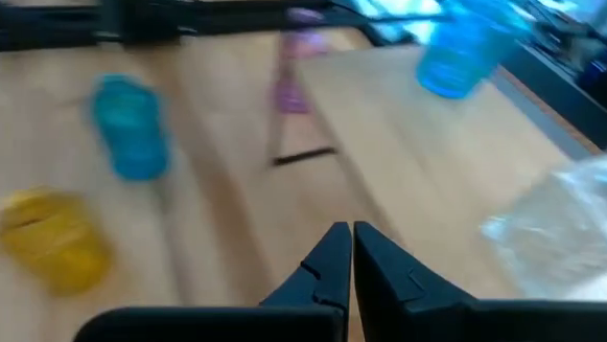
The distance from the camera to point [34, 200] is 24.5 cm.
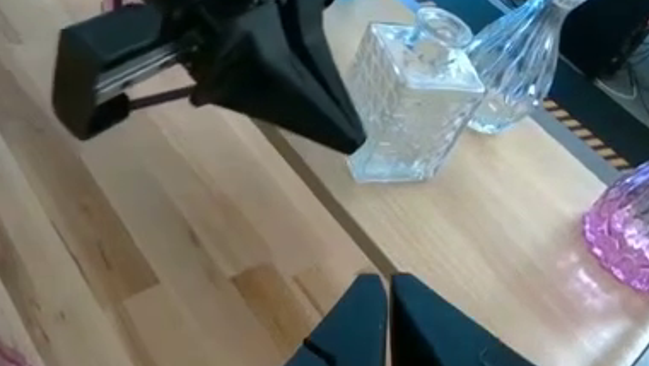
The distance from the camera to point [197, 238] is 42.8 cm.
